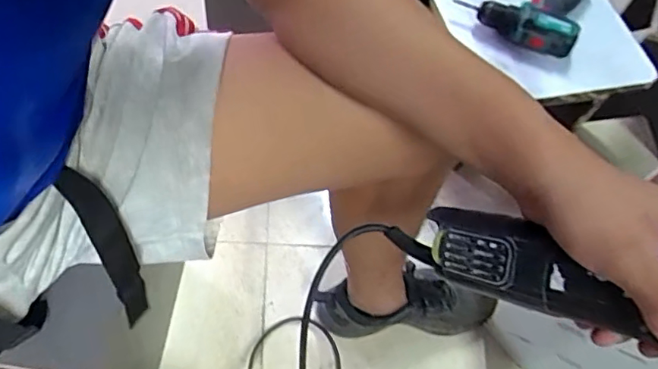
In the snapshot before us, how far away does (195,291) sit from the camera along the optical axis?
2.916 ft

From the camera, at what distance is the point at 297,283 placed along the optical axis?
35.81 inches

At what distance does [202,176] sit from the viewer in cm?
46.3

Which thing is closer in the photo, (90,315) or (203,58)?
(203,58)

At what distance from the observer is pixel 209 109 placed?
1.466 feet

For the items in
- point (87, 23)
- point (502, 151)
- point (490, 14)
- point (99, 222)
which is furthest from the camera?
point (490, 14)

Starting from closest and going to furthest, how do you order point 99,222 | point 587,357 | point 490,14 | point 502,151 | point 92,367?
point 502,151
point 99,222
point 92,367
point 587,357
point 490,14

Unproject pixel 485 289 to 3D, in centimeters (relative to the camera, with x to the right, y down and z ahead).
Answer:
(10.7, 7.3, 37.8)

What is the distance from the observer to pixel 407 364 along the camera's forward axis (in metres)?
0.879

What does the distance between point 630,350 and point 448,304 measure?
25.6 centimetres

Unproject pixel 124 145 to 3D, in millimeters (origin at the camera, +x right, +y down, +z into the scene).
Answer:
(-174, -33, 450)

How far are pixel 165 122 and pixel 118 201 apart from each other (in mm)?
85

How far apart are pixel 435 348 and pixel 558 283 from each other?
0.597 metres

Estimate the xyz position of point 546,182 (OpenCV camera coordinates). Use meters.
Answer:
(0.122, -0.001, 0.314)

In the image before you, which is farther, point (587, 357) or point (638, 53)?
point (638, 53)

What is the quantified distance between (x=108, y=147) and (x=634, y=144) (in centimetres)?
101.5

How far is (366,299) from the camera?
758mm

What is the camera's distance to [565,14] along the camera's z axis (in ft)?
2.939

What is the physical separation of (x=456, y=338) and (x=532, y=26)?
1.653ft

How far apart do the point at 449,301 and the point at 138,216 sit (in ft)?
1.793

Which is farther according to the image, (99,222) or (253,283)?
(253,283)

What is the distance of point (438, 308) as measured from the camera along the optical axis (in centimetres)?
83.7

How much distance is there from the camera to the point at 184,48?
46.4cm
